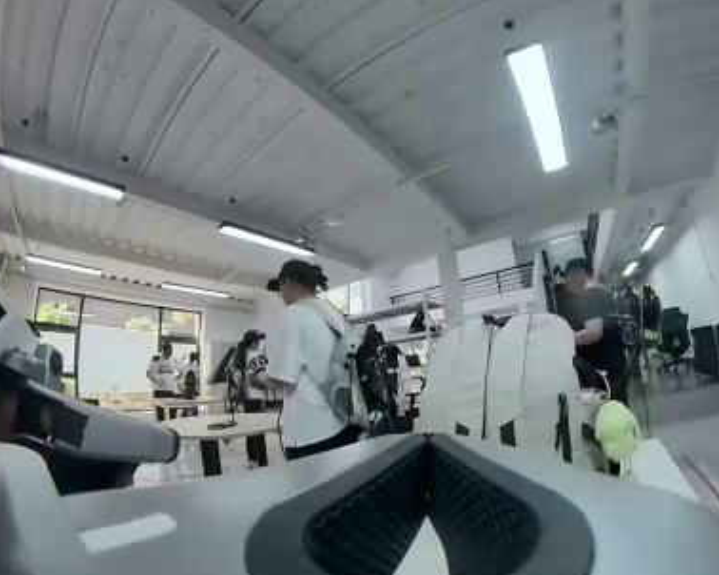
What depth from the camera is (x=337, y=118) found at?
6.193 ft

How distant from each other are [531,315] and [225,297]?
5693 millimetres

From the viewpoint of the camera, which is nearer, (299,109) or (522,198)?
(299,109)

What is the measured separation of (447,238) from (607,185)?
222.8 centimetres

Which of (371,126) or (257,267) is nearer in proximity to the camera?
(371,126)

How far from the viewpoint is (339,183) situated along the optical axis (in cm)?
287.8

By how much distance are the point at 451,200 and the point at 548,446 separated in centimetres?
319.9

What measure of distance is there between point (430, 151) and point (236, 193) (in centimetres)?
201.5

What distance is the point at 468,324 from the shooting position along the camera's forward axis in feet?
2.034

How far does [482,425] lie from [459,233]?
3604mm

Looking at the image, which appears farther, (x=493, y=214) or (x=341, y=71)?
(x=493, y=214)

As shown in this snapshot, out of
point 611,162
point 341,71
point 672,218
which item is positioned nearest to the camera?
point 341,71

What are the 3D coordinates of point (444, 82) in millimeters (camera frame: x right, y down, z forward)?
(520, -1445, 1702)

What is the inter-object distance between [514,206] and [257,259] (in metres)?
3.907

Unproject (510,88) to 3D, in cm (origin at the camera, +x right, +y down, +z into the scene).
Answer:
(102.2, -148.8, 165.3)

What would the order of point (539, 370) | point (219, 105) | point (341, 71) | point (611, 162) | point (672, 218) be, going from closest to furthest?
point (539, 370) → point (341, 71) → point (219, 105) → point (611, 162) → point (672, 218)

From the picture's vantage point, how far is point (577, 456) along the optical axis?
0.314 metres

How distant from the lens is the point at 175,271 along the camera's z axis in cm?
451.3

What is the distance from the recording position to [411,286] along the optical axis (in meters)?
4.494

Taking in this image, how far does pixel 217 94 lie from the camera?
5.900 ft

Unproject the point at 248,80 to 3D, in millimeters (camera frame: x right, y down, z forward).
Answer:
(-810, -1367, 1719)

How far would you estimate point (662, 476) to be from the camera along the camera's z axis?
27.9 cm

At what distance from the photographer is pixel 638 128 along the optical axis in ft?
4.900
